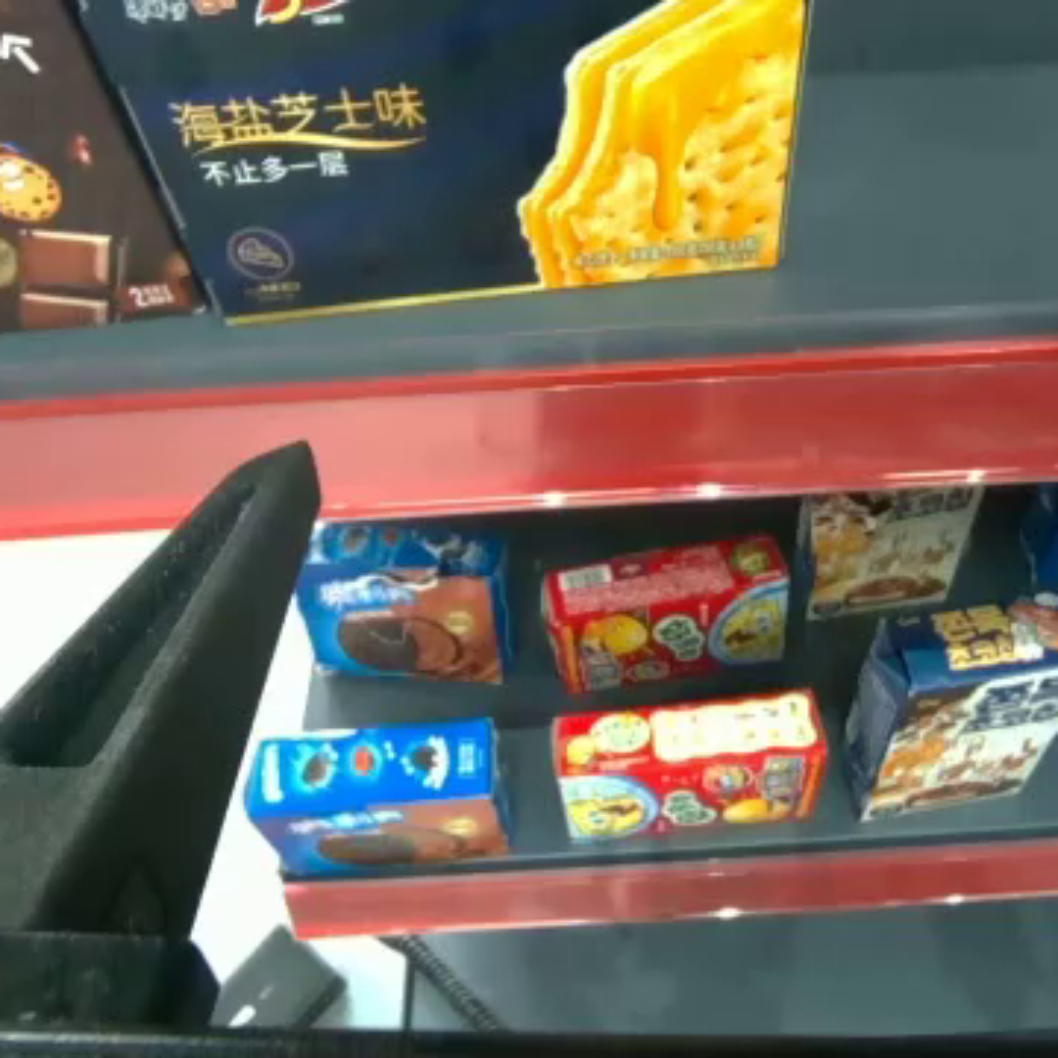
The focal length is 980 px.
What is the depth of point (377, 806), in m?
0.518
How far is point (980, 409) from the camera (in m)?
0.268
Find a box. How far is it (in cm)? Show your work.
Location: (421, 151)
Opposite edges: (154, 160), (789, 160)
Size in pixels = 789 − 154 = 635 px
Actual size ≈ 15.8 cm
Depth = focal length × actual size ÷ size in pixels = 980 × 15.8 ÷ 635 = 24.4 cm
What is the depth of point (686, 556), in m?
0.595
